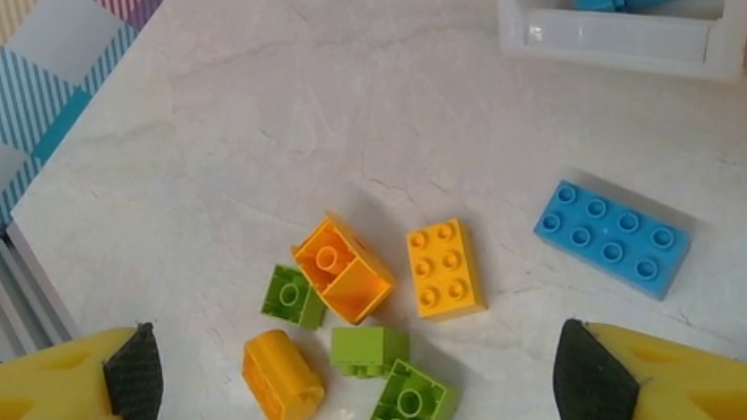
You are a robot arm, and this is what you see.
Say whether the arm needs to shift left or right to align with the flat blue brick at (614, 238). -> right
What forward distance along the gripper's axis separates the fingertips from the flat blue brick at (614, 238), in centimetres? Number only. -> 17.1
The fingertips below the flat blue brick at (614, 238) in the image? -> yes
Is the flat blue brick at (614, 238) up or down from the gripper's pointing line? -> down
